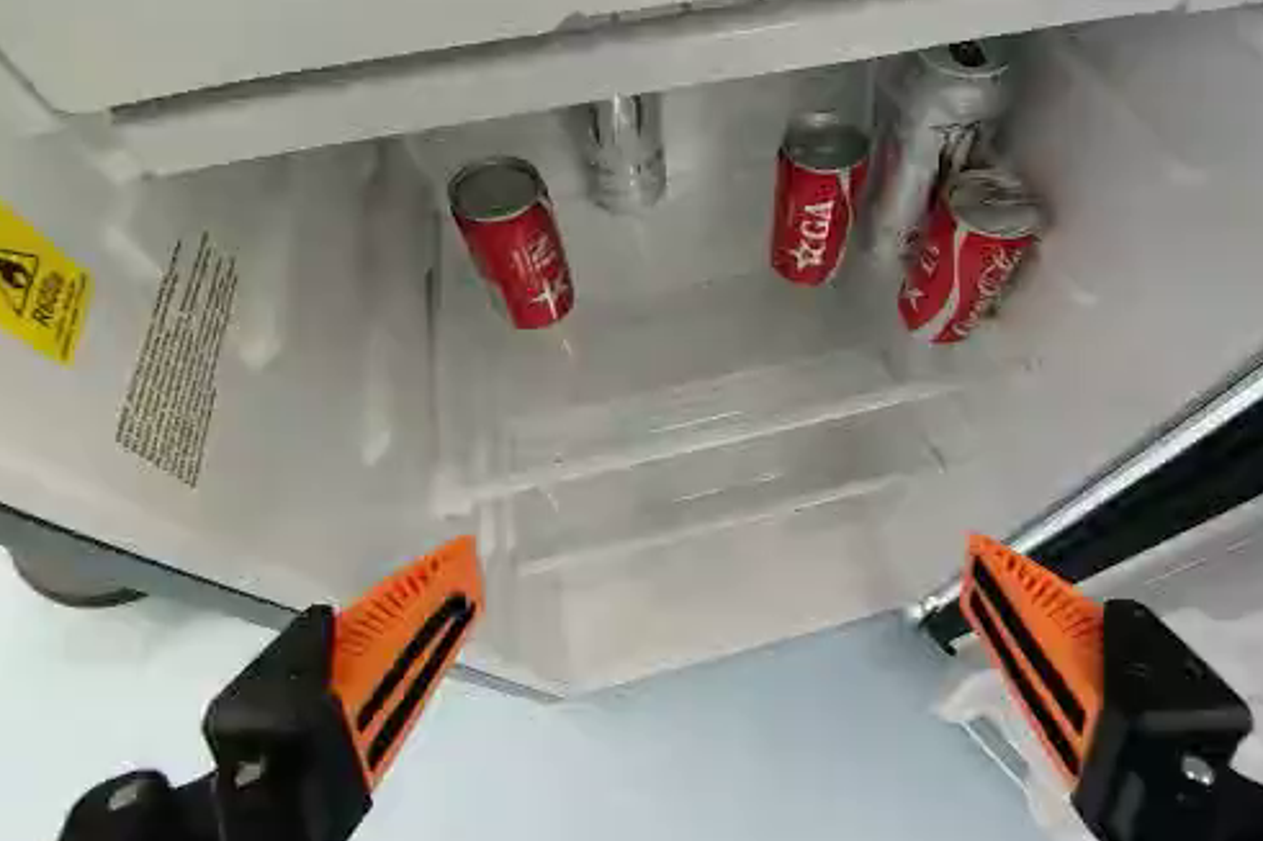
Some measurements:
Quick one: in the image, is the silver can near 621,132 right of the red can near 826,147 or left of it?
left
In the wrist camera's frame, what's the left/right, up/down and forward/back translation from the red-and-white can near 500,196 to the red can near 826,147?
19.2 centimeters to the right; 3.7 centimeters up; 2.0 centimeters forward
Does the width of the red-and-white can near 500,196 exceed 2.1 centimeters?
yes
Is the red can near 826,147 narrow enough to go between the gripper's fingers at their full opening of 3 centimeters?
no
